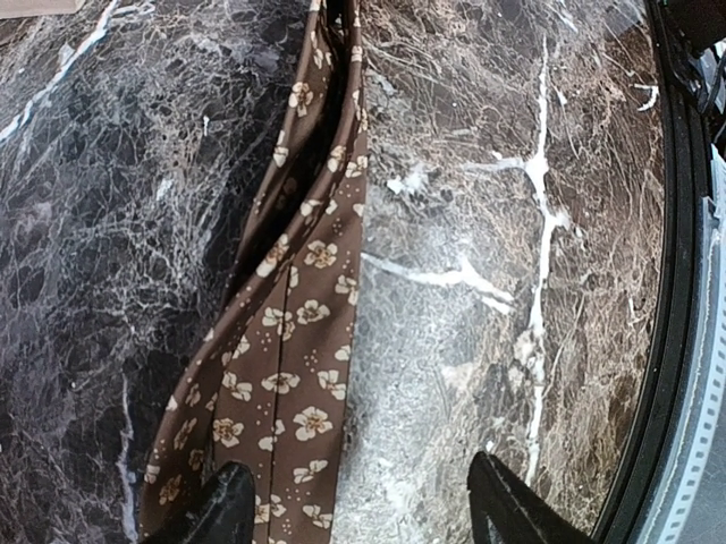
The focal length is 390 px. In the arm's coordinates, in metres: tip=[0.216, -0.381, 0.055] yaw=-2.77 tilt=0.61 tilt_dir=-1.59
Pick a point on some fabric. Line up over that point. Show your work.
Fabric: at (258, 401)
Going straight down, the gripper lands at: (332, 440)
Offset right in the picture: about -0.026 m
Offset up in the picture: about 0.016 m
Picture right, in the arm's axes = (cos(yaw), sin(yaw)) = (cos(-2.77), sin(-2.77)) = (-0.932, -0.363)
Picture up, in the arm's axes = (-sin(yaw), cos(yaw)) = (0.363, -0.932)
Move = offset right * picture right + offset up * picture up = -0.026 * (-0.932, -0.363) + 0.016 * (0.363, -0.932) = (0.030, -0.005) m
Target = tip + move = (0.216, -0.381) + (0.030, -0.005) = (0.246, -0.386) m
Distance to move = sqrt(0.030^2 + (-0.005)^2) = 0.030 m
Already lined up (within 0.02 m)? 0.030 >= 0.02, so no
